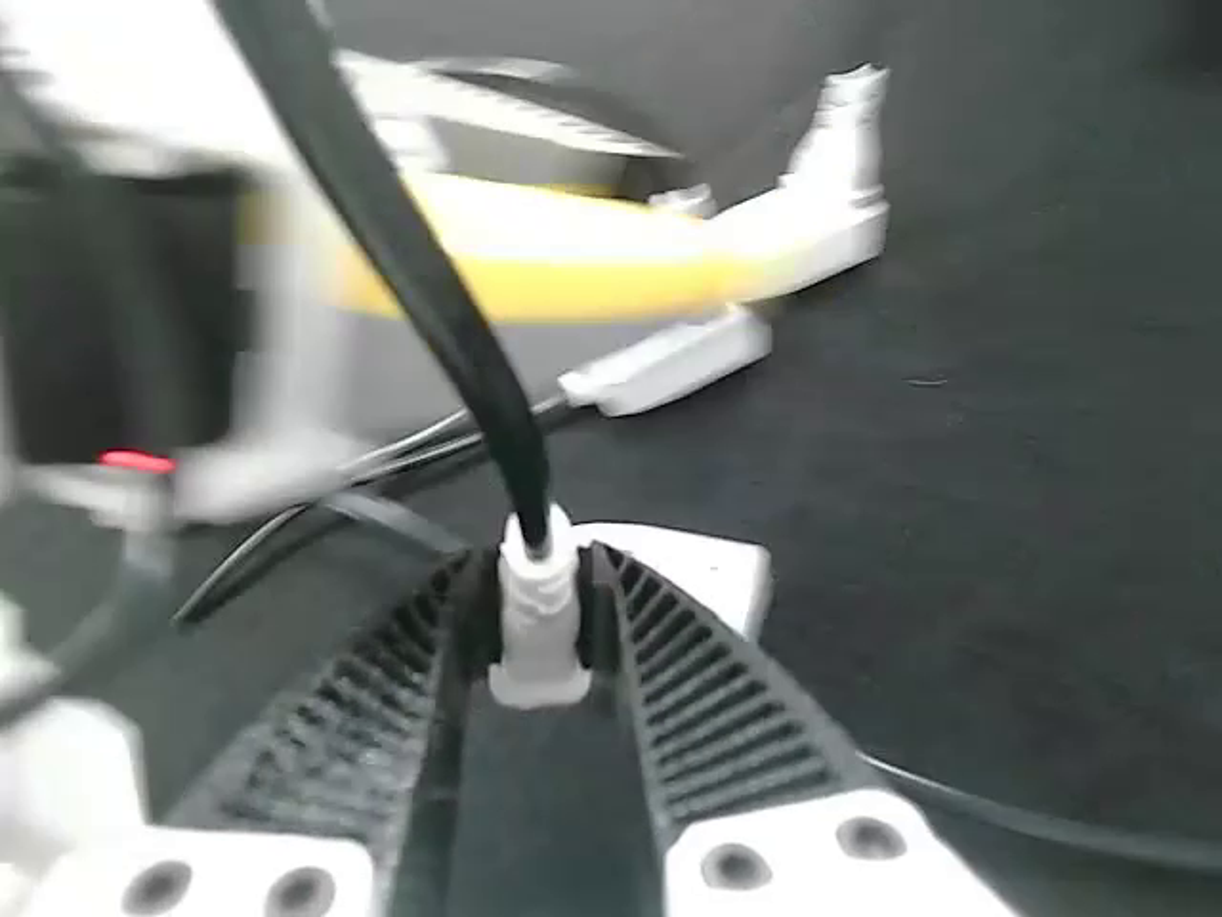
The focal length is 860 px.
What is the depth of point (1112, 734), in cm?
17.7
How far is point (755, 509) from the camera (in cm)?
22.1
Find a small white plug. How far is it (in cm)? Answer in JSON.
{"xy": [541, 673], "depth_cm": 12.7}
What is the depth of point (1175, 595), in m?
0.192
